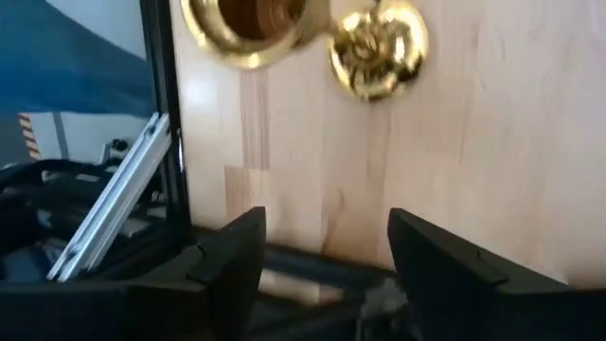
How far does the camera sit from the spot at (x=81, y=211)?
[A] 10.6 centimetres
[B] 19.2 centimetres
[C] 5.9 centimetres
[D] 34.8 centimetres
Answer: [D]
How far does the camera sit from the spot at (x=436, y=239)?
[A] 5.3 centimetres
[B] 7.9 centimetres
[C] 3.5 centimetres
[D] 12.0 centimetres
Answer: [B]
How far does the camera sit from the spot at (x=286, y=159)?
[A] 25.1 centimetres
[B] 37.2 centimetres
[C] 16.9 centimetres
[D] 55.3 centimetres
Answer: [A]
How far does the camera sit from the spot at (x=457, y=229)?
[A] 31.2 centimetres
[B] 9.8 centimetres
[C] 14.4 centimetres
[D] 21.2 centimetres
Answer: [D]
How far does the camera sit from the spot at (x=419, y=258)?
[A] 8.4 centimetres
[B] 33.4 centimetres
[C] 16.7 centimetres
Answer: [A]
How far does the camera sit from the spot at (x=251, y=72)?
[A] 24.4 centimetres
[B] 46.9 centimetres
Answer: [A]
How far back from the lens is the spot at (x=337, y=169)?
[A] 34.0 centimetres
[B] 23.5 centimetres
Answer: [B]
